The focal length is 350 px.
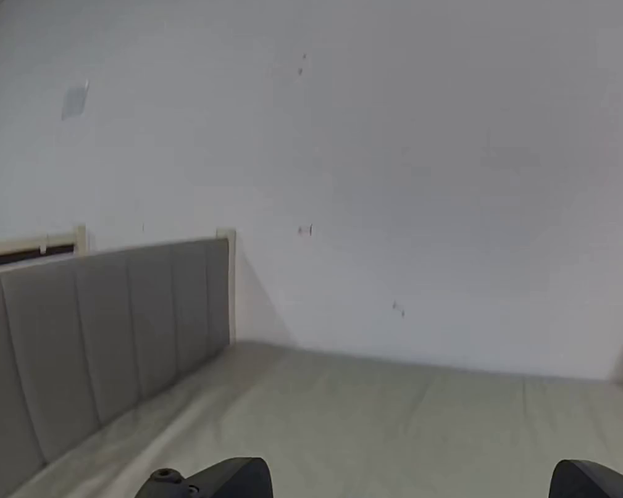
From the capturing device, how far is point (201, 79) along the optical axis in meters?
1.286

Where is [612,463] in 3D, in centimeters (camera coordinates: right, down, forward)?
(60.0, 43.9, 43.4)

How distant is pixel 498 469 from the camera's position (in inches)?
19.77

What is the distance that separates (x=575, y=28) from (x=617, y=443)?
1.331 m

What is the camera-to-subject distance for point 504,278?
98.5 cm

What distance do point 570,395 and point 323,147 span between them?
3.657 feet

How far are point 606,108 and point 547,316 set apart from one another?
2.497 ft

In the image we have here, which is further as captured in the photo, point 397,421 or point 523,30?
point 523,30

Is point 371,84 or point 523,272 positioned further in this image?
point 371,84

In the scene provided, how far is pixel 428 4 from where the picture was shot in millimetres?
1005

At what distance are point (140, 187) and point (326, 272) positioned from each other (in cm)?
88.3

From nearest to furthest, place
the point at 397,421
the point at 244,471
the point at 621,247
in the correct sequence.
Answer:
the point at 244,471 → the point at 397,421 → the point at 621,247

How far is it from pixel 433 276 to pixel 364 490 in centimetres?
72.4

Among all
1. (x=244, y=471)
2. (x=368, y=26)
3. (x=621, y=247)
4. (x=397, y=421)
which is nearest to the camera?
(x=244, y=471)

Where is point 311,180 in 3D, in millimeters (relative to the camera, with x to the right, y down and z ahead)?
(-6, -226, 1167)

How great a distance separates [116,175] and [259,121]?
725 mm

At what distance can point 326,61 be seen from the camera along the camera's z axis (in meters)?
1.128

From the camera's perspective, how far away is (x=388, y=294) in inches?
43.61

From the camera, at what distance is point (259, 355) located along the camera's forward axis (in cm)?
111.0

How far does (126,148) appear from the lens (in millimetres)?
1418

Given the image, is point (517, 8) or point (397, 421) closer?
point (397, 421)

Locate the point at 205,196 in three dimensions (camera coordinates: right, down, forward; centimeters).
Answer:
(-39.8, -19.9, 129.6)

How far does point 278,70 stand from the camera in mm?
1185
